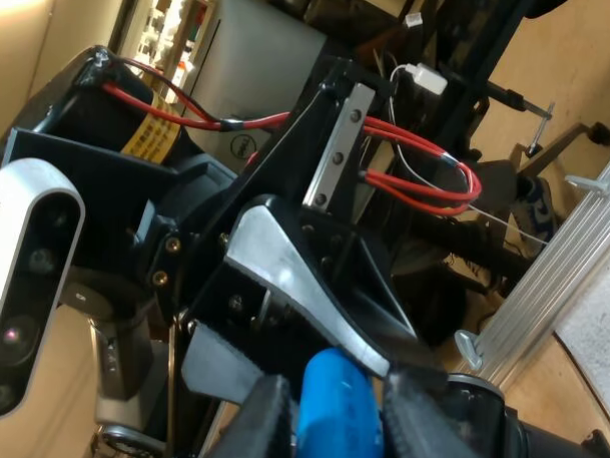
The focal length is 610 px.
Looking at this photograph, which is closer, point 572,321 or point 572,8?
point 572,321

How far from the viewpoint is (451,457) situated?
0.069m

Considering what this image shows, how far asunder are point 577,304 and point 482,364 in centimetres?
14.4

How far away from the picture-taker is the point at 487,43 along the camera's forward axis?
108.3cm

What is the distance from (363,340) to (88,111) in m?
0.149

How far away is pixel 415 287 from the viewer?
2.429m

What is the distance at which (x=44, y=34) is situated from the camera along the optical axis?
396.8 cm

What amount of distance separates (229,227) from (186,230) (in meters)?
0.014

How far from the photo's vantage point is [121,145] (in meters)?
0.247

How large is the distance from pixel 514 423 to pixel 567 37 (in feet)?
8.195

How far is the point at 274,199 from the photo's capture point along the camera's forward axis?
194mm

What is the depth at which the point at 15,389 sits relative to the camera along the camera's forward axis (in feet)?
0.645

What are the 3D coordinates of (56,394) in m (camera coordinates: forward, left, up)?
(3.048, 1.235, -0.824)

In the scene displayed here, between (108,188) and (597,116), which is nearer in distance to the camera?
(108,188)

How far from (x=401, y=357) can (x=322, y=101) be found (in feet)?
0.309

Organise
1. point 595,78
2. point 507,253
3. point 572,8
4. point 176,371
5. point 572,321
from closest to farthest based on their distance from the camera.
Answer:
point 176,371
point 572,321
point 507,253
point 595,78
point 572,8

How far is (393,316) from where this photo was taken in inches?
7.16

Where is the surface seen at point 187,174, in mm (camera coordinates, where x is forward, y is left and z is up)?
(242, 46, 21)

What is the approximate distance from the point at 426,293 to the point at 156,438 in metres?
2.015

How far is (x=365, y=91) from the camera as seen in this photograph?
20.5 centimetres

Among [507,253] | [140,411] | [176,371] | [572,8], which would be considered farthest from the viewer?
[572,8]

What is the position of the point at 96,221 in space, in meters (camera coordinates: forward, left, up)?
(0.229, 0.078, 0.003)

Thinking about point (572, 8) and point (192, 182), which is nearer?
point (192, 182)
